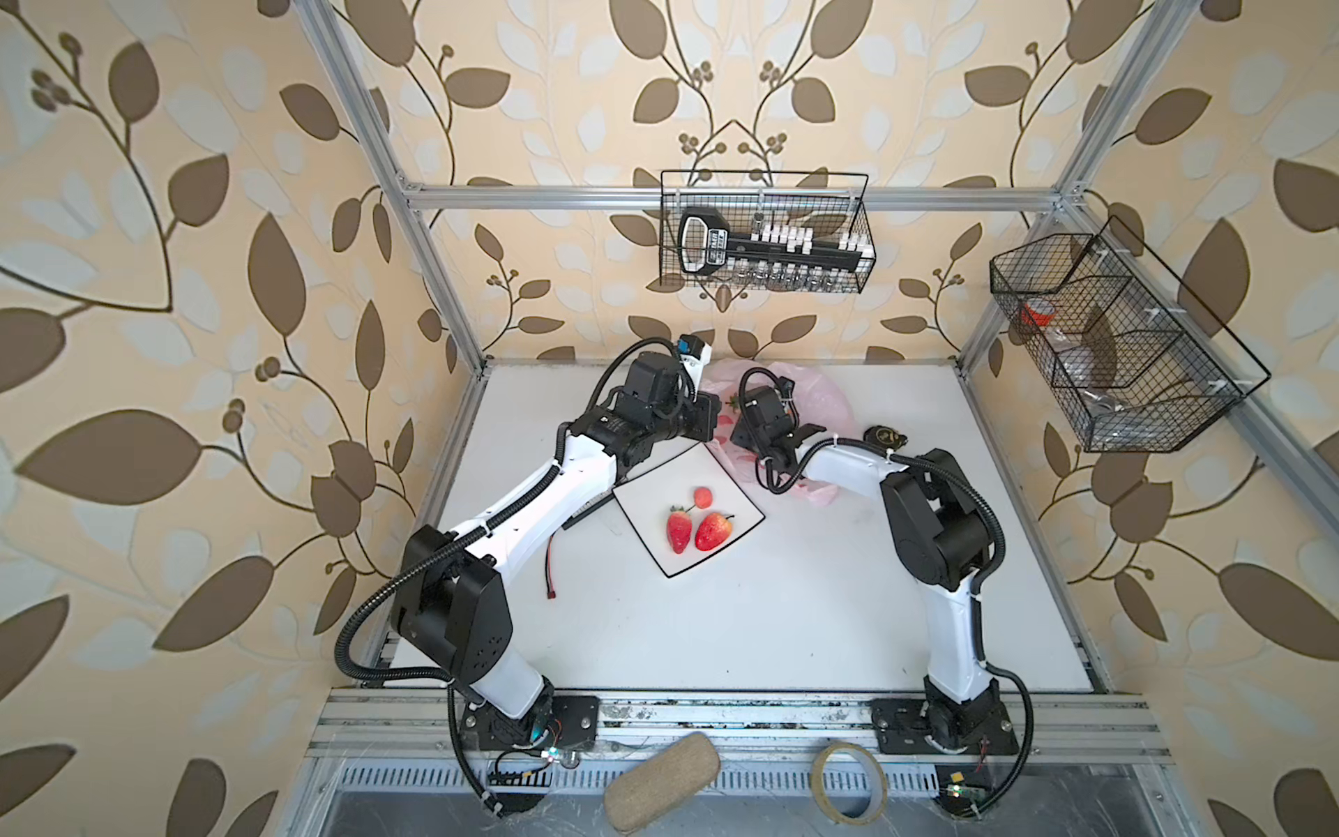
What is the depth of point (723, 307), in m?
1.150
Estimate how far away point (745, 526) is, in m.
0.940
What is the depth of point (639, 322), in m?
1.189
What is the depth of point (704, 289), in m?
1.115
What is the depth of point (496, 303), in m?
1.148
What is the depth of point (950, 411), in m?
1.143
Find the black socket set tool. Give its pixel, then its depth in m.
(706, 240), 0.856 m
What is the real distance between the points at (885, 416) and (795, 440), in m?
0.465
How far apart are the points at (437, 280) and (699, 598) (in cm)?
82.8
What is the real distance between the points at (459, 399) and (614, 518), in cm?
53.5
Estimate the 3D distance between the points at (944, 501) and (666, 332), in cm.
76.3
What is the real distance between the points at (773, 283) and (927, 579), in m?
0.554
